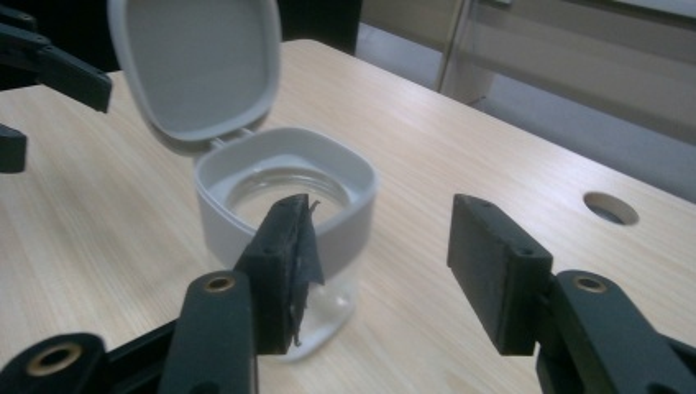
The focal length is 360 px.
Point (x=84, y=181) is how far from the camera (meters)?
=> approx. 0.298 meters
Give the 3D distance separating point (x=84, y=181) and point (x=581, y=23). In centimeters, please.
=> approx. 168.3 centimeters
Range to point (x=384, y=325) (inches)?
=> approx. 8.8 inches
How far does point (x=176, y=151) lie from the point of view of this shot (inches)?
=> approx. 6.6 inches
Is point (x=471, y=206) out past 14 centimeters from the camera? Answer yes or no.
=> no
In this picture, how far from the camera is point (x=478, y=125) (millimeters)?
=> approx. 456 millimeters
